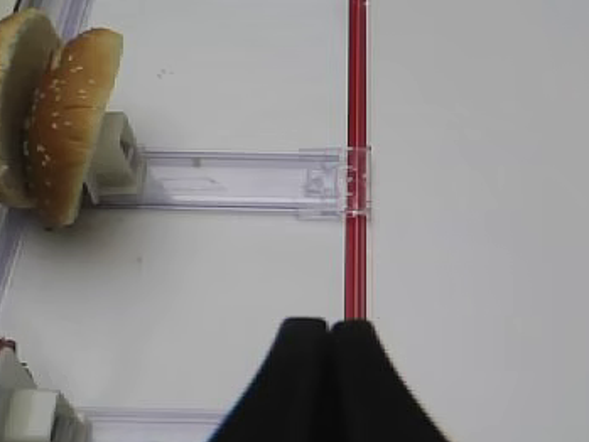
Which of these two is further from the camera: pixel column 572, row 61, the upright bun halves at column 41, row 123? pixel column 572, row 61
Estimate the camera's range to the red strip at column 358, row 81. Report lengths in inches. around 17.5 in
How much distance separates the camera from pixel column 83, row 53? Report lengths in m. around 0.347 m
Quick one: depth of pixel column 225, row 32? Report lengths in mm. around 467 mm
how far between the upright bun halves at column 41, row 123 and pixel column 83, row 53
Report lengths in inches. around 1.4 in
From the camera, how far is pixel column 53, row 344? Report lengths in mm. around 370 mm
